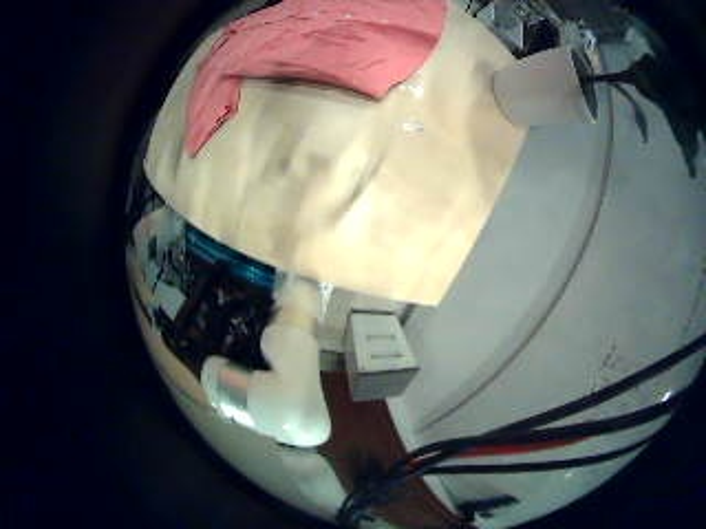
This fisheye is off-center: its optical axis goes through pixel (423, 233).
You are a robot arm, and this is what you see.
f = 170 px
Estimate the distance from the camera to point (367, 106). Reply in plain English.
Approximately 232 millimeters.

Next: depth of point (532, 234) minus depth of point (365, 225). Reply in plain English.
396 millimeters farther.

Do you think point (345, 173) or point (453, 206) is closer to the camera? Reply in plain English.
Should be point (345, 173).

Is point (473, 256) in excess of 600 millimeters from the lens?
Yes.

